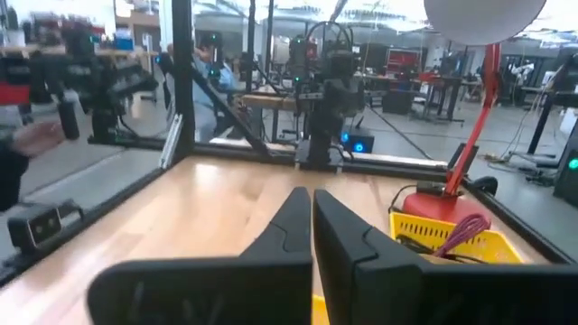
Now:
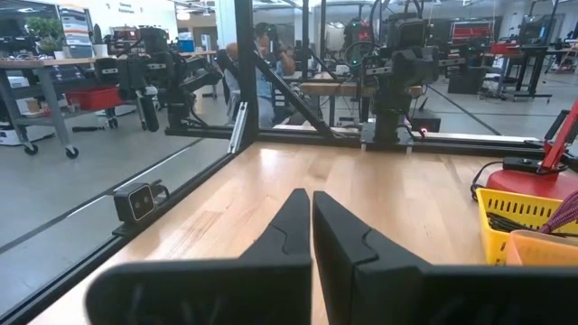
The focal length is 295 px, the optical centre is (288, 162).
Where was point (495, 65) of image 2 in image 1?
[422, 90]
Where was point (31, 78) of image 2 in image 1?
out of view
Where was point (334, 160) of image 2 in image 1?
[268, 178]
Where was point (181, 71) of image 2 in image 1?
[109, 77]
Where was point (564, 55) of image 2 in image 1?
[473, 87]
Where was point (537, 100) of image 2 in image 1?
[454, 124]
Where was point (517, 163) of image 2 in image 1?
[428, 187]
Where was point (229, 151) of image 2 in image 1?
[160, 165]
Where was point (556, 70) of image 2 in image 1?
[468, 99]
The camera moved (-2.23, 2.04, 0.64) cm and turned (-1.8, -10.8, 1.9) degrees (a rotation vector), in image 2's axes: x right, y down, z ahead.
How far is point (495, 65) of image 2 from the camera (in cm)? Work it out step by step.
Same point in image 1: (422, 90)
Lens distortion: small
Without the rotation = (422, 90) rotated by (1.8, 10.8, -1.9) degrees = (495, 65)
Disparity in x = 495 - 495 = 0 px, too small to triangulate
Depth ≈ 486.3 cm
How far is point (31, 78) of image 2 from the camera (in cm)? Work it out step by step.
Same point in image 1: out of view, so can't triangulate
Depth ≈ 318.4 cm
